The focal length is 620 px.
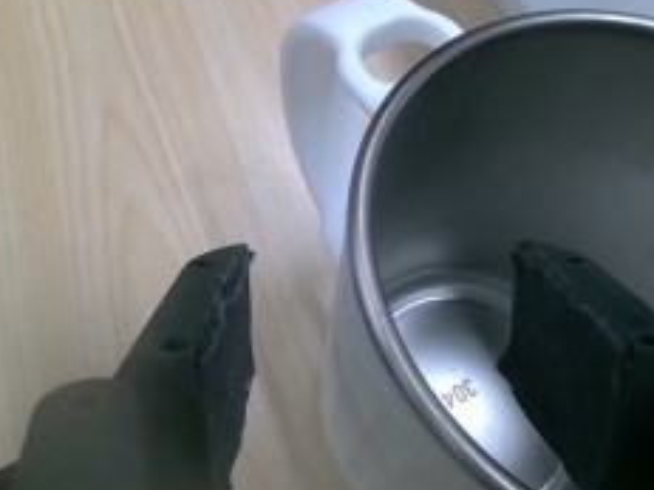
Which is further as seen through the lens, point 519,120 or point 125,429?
point 519,120

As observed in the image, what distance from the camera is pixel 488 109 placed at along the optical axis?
11.8 centimetres

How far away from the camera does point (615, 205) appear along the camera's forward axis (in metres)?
0.135

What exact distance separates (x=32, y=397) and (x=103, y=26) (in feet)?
0.453

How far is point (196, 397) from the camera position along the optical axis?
70 mm

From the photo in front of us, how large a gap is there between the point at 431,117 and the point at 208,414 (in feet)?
0.213

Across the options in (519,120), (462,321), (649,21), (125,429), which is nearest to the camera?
(125,429)

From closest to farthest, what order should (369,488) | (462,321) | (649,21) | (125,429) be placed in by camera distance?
(125,429) < (649,21) < (369,488) < (462,321)

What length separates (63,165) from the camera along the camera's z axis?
0.201 m

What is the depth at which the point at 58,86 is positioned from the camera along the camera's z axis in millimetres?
215

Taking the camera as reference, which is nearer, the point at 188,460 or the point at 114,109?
the point at 188,460

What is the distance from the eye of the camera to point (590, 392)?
0.078 meters

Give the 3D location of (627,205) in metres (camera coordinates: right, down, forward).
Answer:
(0.065, -0.009, 0.133)

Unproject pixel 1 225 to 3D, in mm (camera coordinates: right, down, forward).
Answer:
(-100, -6, 189)

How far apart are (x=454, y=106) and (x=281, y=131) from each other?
0.360ft

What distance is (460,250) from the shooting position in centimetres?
16.9

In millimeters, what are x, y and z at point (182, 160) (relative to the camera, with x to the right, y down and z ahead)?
(-48, -28, 205)

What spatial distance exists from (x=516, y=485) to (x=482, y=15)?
0.218 meters

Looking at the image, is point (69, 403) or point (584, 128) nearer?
point (69, 403)

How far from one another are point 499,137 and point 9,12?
19.5cm

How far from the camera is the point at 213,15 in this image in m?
0.236

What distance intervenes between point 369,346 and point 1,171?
0.167 m

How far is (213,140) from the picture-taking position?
209 mm
